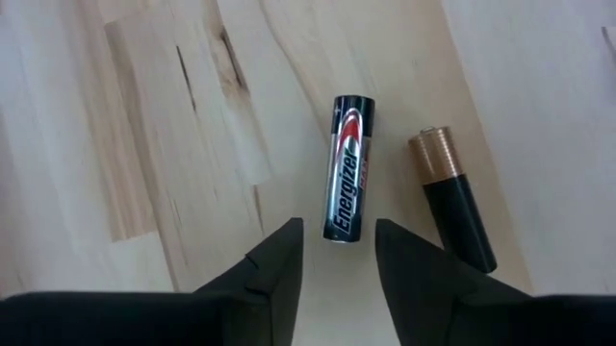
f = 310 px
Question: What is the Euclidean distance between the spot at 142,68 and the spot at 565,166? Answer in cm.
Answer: The spot at 565,166 lies at a distance from the spot at 142,68 of about 16.3 cm.

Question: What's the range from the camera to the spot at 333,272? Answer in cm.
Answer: The spot at 333,272 has a depth from the camera of 11.7 cm.

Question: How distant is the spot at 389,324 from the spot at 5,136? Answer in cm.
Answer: The real-world distance between the spot at 5,136 and the spot at 389,324 is approximately 18.6 cm.

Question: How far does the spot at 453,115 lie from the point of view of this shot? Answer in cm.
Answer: The depth of the spot at 453,115 is 10.9 cm.

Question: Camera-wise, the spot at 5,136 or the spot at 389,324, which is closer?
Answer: Out of the spot at 5,136 and the spot at 389,324, closest to the camera is the spot at 389,324.

